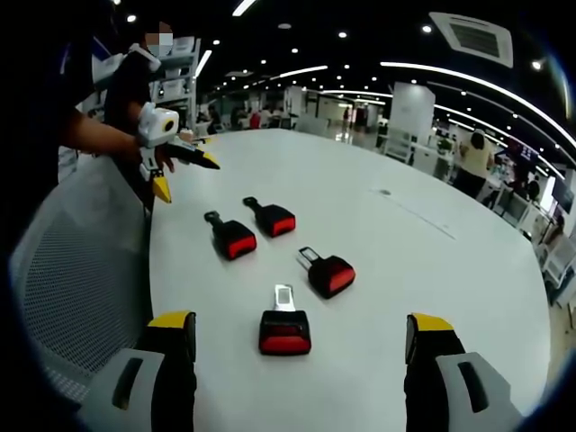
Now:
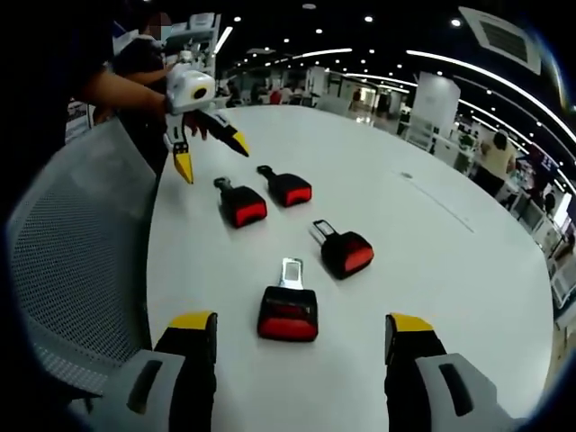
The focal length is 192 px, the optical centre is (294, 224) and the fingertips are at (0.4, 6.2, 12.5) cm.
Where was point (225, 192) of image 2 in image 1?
[216, 227]
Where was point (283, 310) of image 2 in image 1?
[279, 329]
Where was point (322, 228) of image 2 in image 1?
[307, 254]
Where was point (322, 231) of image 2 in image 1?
[307, 258]
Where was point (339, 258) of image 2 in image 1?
[324, 281]
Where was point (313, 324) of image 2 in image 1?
[307, 339]
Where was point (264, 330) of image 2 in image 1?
[264, 348]
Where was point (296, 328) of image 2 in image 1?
[292, 344]
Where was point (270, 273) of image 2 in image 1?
[264, 299]
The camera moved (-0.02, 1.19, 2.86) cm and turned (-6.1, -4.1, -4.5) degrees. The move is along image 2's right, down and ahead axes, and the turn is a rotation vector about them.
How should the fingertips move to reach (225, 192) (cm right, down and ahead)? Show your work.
In image 1: (216, 227)
Lens distortion: small
With the camera's turn undone = (216, 227) rotated by (6.1, 4.1, 4.5) degrees = (232, 201)
Disparity in y = 201 − 192 = 9 px, too small to triangulate
Depth by eye ≈ 27.3 cm
Right of the camera ≈ -10.4 cm
Down from the camera ≈ -4.9 cm
Offset = (right, down, depth) − fingertips = (-10.4, -4.9, 27.3) − (0.4, 6.2, 12.5) = (-10.8, -11.1, 14.8) cm
If I closed now, would that point be between the fingertips? no
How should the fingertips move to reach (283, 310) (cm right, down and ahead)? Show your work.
In image 1: (279, 329)
Lens distortion: too large to triangulate
Depth by eye ≈ 14.6 cm
Right of the camera ≈ -0.9 cm
Down from the camera ≈ 7.0 cm
Offset = (right, down, depth) − fingertips = (-0.9, 7.0, 14.6) − (0.4, 6.2, 12.5) = (-1.3, 0.8, 2.1) cm
If I closed now, would that point be between the fingertips? no
